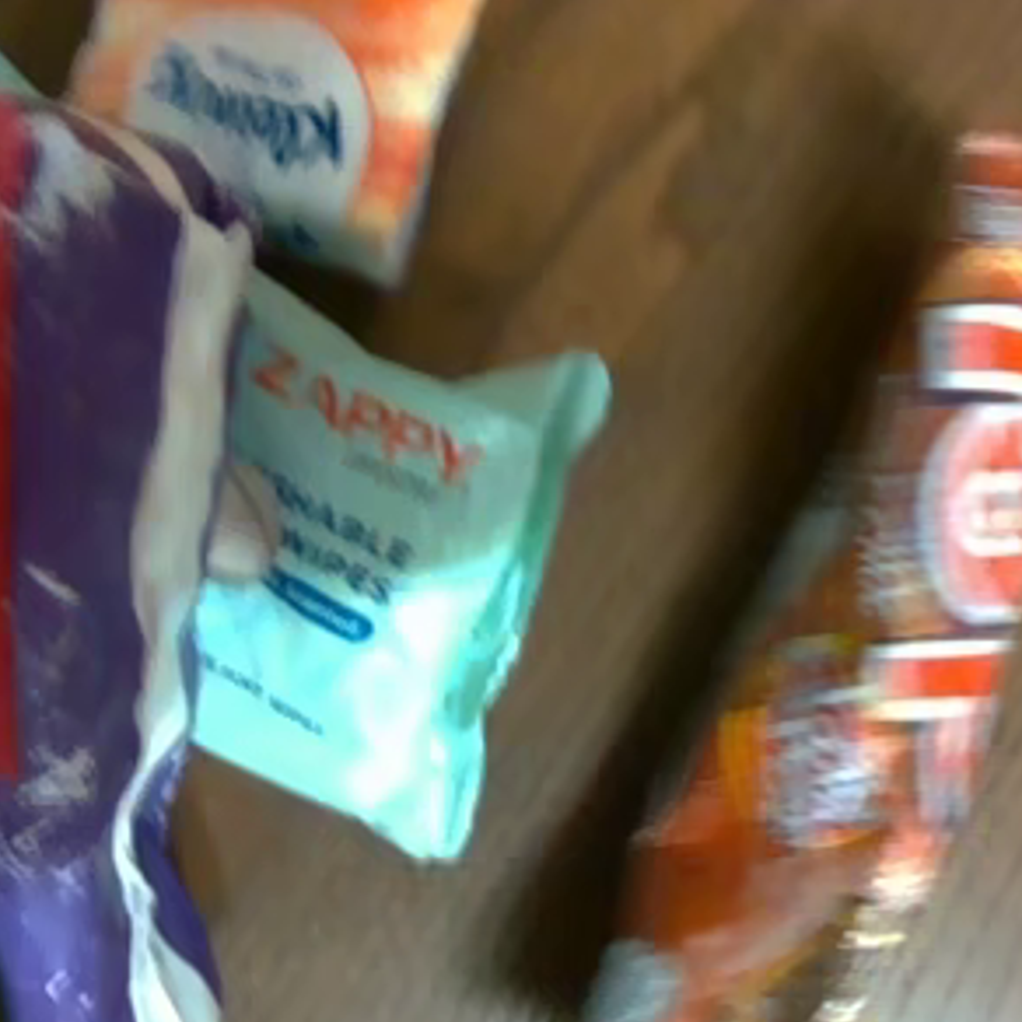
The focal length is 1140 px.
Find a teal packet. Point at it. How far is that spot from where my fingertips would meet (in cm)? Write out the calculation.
Where the fingertips would meet: at (530, 1004), depth ≈ 9.5 cm
Teal packet: at (358, 645), depth ≈ 16.0 cm
Forward = object depth − fingertip depth = 16.0 − 9.5 = 6.5 cm
Right of the fingertips ≈ -2.4 cm
Down from the fingertips ≈ -2.7 cm
Straight-line distance = √(forward² + right² + down²) = √(6.5² + (-2.4)² + (-2.7)²) = 7.4 cm
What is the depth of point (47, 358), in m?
0.10
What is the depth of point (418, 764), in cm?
17.0
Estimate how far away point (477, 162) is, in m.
0.19
